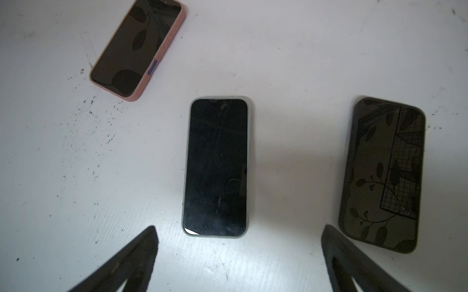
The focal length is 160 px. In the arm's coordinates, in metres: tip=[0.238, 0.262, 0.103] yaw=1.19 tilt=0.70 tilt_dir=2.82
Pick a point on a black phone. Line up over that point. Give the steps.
Black phone: pixel (379, 212)
Spot straight below the gripper: (241, 210)
Offset right in the picture ≈ 0.146 m
Offset up in the picture ≈ -0.002 m
Picture right, in the arm's axes = (cos(yaw), sin(yaw)) = (cos(1.19), sin(1.19)) = (0.372, 0.928)
Picture up, in the arm's axes = (-sin(yaw), cos(yaw)) = (-0.928, 0.372)
Move = offset right × picture right + offset up × picture up = 0.146 × (0.372, 0.928) + (-0.002) × (-0.928, 0.372) = (0.056, 0.135) m
New position = tip + move = (0.238, 0.262) + (0.056, 0.135) = (0.294, 0.397) m
Length of the move = √(0.056² + 0.135²) = 0.146 m
Lined up to begin with (within 0.02 m)? 0.146 ≥ 0.02, so no
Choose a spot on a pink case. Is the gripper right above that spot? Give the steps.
Pink case: pixel (140, 87)
Spot straight below the gripper: (241, 210)
Offset right in the picture ≈ -0.133 m
Offset up in the picture ≈ 0.143 m
Picture right, in the arm's axes = (cos(yaw), sin(yaw)) = (cos(1.19), sin(1.19)) = (0.372, 0.928)
Picture up, in the arm's axes = (-sin(yaw), cos(yaw)) = (-0.928, 0.372)
Move = offset right × picture right + offset up × picture up = -0.133 × (0.372, 0.928) + 0.143 × (-0.928, 0.372) = (-0.182, -0.070) m
New position = tip + move = (0.238, 0.262) + (-0.182, -0.070) = (0.056, 0.192) m
Length of the move = √((-0.182)² + (-0.070)²) = 0.195 m
Lined up (within 0.02 m)? 0.195 ≥ 0.02, so no
